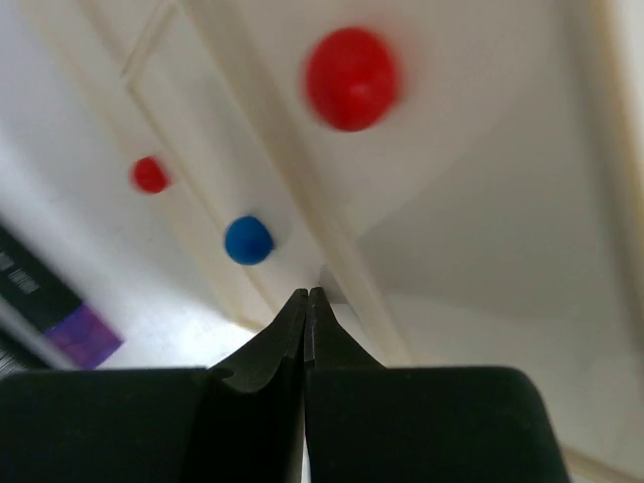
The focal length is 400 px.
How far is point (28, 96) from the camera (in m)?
0.21
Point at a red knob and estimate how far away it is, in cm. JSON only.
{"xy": [350, 78], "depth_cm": 7.2}
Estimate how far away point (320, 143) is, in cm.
10.2
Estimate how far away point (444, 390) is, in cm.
3.3
